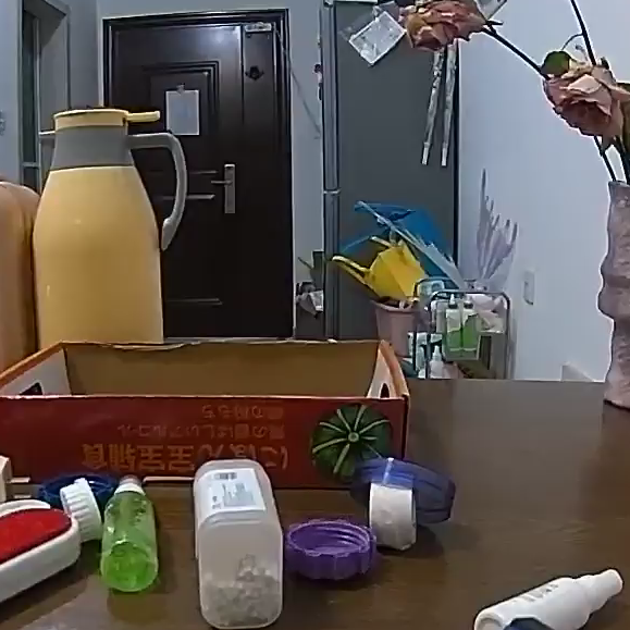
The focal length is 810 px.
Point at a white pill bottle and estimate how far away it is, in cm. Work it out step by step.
Position in the image: (235, 499)
Edge pixels: (195, 545), (282, 543)
Span in the image = √((282 − 195)² + (545 − 543)²) = 87 px
Actual span ≈ 4.2 cm
Depth = focal length × actual span ÷ span in the image = 810 × 4.2 ÷ 87 = 39.1 cm
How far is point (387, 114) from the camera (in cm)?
314.0
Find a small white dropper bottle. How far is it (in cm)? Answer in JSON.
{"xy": [561, 602], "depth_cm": 37.1}
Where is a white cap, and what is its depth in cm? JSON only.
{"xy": [78, 499], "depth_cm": 49.6}
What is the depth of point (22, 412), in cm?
59.8
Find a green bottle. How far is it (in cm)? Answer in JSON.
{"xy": [126, 543], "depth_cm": 44.1}
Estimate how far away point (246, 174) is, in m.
4.933
